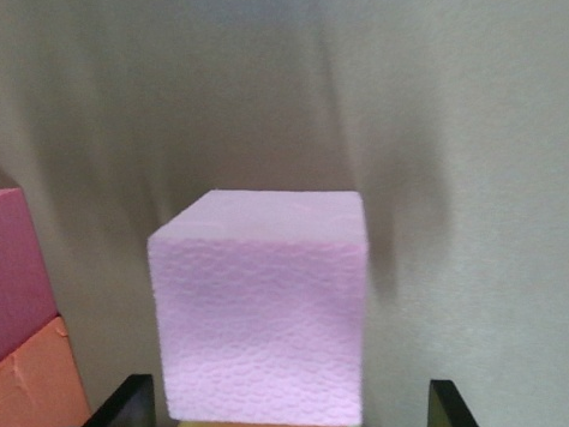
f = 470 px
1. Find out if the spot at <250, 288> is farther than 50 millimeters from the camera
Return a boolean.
True
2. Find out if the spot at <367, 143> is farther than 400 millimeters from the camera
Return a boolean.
False
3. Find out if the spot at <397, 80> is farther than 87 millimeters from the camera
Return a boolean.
True
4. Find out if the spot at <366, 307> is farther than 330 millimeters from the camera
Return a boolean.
False
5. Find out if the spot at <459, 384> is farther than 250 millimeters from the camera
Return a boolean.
False
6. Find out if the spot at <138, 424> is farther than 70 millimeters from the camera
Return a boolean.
True
